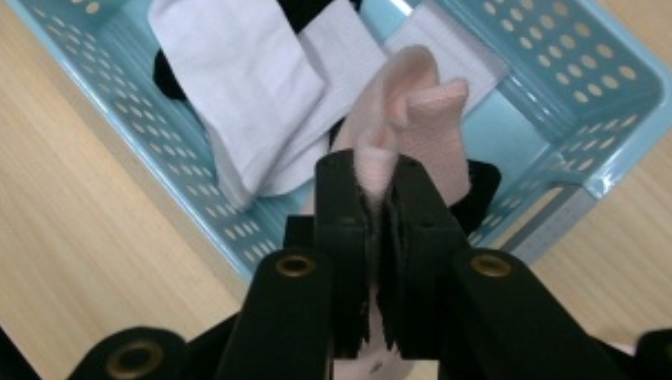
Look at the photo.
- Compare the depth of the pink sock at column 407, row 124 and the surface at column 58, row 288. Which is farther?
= surface at column 58, row 288
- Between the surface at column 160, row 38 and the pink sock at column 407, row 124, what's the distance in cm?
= 23.6
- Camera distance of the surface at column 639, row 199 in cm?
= 29.9
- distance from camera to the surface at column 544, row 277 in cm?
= 30.2
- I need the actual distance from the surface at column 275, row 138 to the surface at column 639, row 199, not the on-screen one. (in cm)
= 22.6
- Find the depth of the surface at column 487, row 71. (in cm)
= 29.7
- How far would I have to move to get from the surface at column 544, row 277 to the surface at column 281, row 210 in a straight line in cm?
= 16.8
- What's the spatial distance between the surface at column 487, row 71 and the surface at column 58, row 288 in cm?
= 31.5
